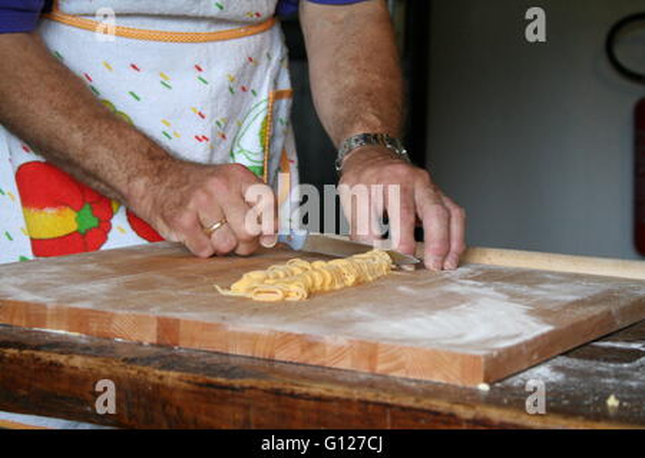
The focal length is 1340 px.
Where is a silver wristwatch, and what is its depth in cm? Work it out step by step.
Position in the image: (366, 142)
Opposite edges: (338, 149), (402, 143)
Span in the image = sqrt((402 - 338)**2 + (149 - 143)**2) = 64 px
Physical span ~ 7.0 cm
Depth = focal length * physical span / span in the image = 1340 * 7.0 / 64 = 146.6 cm
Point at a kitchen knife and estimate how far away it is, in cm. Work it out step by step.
Position in the image: (337, 246)
Opposite edges: (278, 236), (420, 261)
Span in the image = sqrt((420 - 278)**2 + (261 - 236)**2) = 144 px
Physical span ~ 14.6 cm
Depth = focal length * physical span / span in the image = 1340 * 14.6 / 144 = 135.9 cm
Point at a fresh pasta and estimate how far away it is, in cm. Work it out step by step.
Position in the image: (310, 278)
Opposite edges: (221, 292), (392, 264)
Span in the image = sqrt((392 - 221)**2 + (292 - 264)**2) = 173 px
Physical span ~ 14.8 cm
Depth = focal length * physical span / span in the image = 1340 * 14.8 / 173 = 114.6 cm
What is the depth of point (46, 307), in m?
1.082
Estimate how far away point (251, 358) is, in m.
1.011
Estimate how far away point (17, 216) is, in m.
1.427
